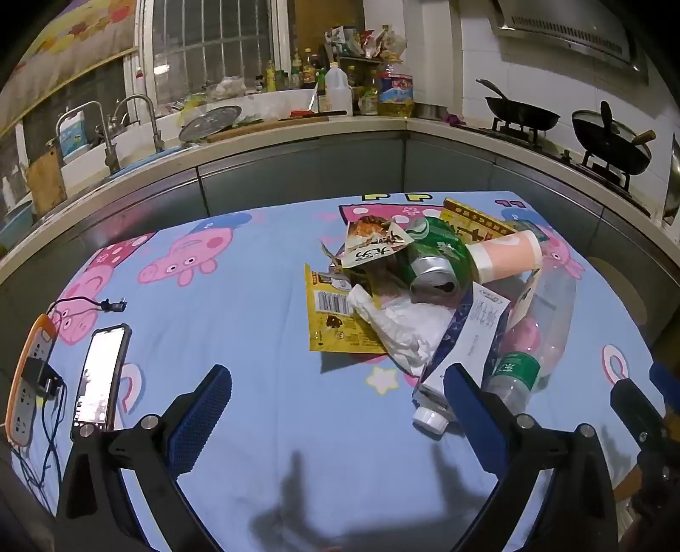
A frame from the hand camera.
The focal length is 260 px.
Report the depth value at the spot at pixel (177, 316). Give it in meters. About 0.275 meters
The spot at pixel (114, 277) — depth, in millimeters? About 349 millimeters
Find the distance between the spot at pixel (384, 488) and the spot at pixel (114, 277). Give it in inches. About 20.3 inches
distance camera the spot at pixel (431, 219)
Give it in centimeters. About 29.3 centimeters
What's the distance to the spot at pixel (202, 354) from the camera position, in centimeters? About 23.6 centimeters
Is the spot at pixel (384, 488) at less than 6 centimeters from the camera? No
